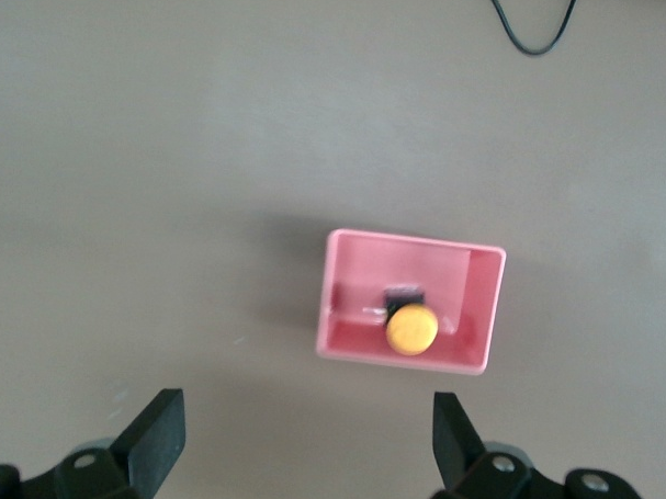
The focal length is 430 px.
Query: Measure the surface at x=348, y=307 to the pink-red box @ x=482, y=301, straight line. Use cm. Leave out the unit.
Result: 12.9
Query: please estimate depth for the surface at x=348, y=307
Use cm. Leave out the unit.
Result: 42.9
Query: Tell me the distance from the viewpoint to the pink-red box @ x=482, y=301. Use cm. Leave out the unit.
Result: 38.2
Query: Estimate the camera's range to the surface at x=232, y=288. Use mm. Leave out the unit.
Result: 431
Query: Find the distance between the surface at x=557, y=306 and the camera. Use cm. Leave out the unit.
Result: 42.2
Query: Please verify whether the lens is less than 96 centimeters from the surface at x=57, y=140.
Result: Yes
